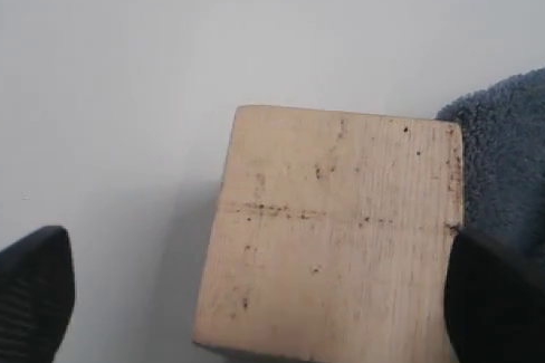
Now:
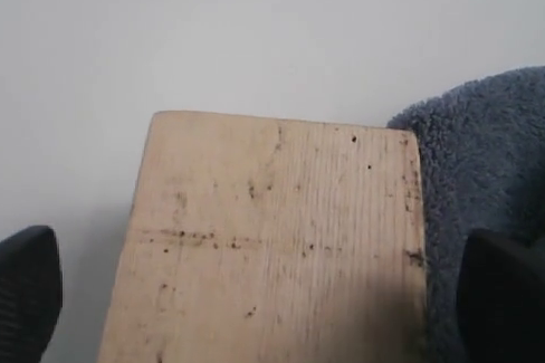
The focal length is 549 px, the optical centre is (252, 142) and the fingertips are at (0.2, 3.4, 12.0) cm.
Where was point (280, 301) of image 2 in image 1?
[340, 261]
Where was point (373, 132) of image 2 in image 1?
[422, 123]
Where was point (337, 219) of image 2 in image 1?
[389, 197]
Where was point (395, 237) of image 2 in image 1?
[438, 212]
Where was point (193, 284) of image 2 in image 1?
[271, 246]
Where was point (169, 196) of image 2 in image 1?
[250, 175]
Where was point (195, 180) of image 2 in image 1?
[272, 163]
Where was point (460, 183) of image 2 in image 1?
[500, 167]
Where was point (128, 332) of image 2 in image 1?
[221, 281]
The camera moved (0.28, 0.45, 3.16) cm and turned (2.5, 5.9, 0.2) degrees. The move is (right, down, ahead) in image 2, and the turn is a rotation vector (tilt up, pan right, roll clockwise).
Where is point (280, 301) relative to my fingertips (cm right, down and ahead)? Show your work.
In image 1: (340, 261)
Lens distortion: small
With the camera's turn undone = (340, 261) rotated by (-2.5, -5.9, -0.2) degrees = (284, 285)
Disparity in y = 285 - 301 = -16 px
Pixels from centre = 285 - 142 = 143 px
Depth = (focal length × move down - pixels from centre × move ahead) / disparity = (549 × 0.45 - 143 × 3.16) / (-16) = (247.05 - 451.88) / (-16) = -204.83 / (-16) = 12.8 cm
Right of the camera = (x - centre x) × depth / focal length = (280 - 252) × 12.8 / 549 = 0.7 cm
Down from the camera = (y - centre y) × depth / focal length = (301 - 142) × 12.8 / 549 = 3.7 cm
Offset = (right, down, depth) - fingertips = (0.7, 3.7, 12.8) - (0.2, 3.4, 12.0) = (0.5, 0.3, 0.8) cm
Would closing now pinch that exact spot? maybe
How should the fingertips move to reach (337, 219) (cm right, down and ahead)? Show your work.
In image 1: (389, 197)
Lens distortion: small
With the camera's turn undone = (389, 197) rotated by (-2.5, -5.9, -0.2) degrees = (331, 220)
Disparity in x = 331 - 337 = -6 px, too small to triangulate
Depth ≈ 12.7 cm
Right of the camera = (x - centre x) × depth / focal length = (337 - 252) × 12.7 / 549 = 2.0 cm
Down from the camera = (y - centre y) × depth / focal length = (219 - 142) × 12.7 / 549 = 1.8 cm
Offset = (right, down, depth) - fingertips = (2.0, 1.8, 12.7) - (0.2, 3.4, 12.0) = (1.8, -1.6, 0.7) cm
Would closing now pinch that exact spot? maybe
